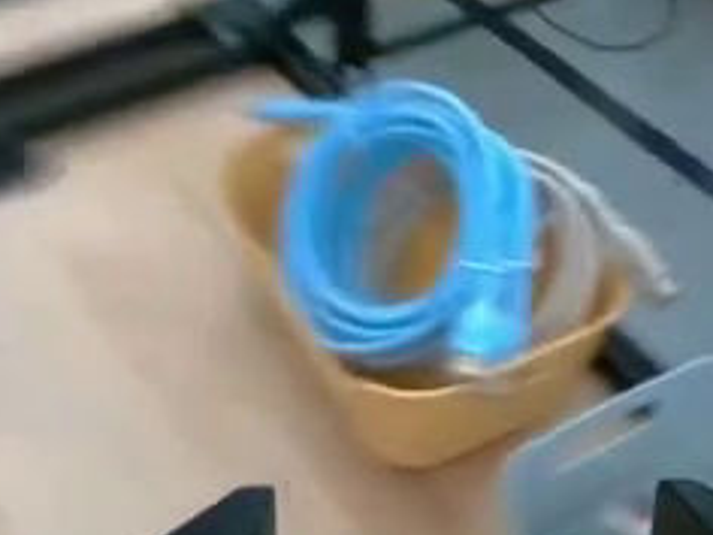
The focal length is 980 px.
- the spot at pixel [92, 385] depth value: 51 centimetres
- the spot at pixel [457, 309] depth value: 44 centimetres
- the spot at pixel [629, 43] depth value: 234 centimetres
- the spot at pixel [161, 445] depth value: 48 centimetres
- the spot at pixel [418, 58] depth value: 226 centimetres
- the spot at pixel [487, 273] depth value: 44 centimetres
